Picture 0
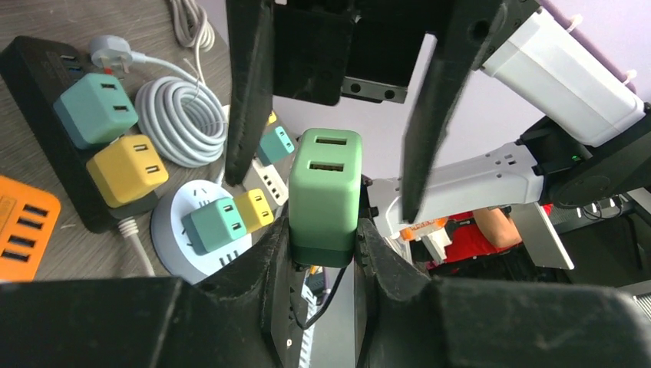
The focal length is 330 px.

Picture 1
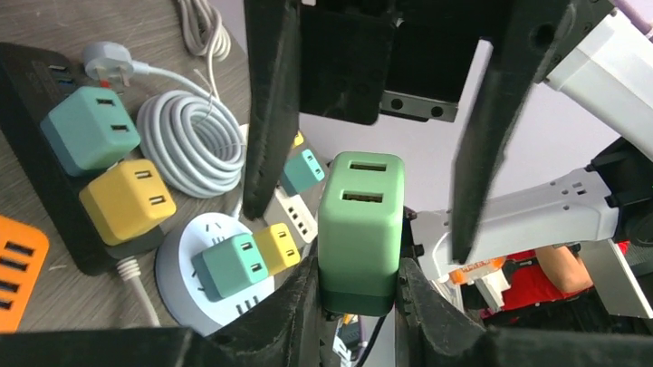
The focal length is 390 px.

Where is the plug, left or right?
Left.
